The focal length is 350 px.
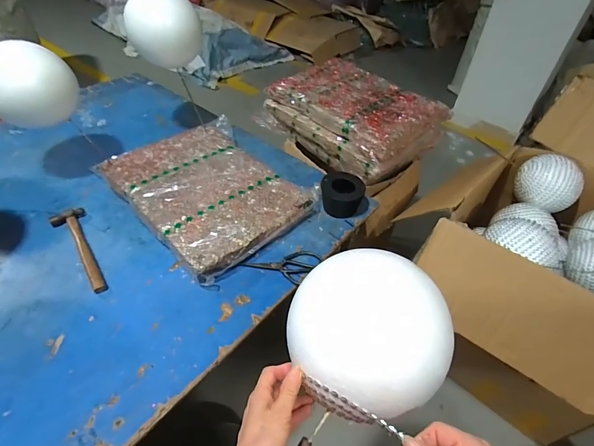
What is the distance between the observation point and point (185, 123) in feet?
4.338

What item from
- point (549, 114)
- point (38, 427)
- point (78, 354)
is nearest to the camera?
point (38, 427)

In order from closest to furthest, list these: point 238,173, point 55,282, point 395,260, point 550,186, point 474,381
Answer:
point 395,260 → point 55,282 → point 238,173 → point 550,186 → point 474,381

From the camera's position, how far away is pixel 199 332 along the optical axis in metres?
0.711

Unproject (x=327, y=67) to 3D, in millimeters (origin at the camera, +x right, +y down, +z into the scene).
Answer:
(123, -615, 1379)

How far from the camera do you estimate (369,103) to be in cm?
118.2

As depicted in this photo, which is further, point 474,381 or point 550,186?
point 474,381

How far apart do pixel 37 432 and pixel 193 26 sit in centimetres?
97.7

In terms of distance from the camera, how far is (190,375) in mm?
643

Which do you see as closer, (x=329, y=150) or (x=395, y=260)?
(x=395, y=260)

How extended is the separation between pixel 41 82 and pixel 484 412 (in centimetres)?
169.8

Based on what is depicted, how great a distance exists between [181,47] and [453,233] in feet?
2.979

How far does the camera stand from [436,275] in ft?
3.086

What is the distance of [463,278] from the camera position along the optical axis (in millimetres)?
914

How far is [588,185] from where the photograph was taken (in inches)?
50.19

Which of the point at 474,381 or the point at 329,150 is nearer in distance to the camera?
the point at 329,150

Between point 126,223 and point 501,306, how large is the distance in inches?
38.77

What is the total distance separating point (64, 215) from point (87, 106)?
25.98 inches

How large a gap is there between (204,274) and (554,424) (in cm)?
130.2

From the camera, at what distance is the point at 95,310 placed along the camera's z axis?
2.435ft

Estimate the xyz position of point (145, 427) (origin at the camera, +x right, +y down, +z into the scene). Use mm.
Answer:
(-247, 336, 587)

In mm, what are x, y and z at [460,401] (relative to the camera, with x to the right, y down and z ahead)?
(595, 651, 1249)

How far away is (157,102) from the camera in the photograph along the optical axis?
1.394 meters
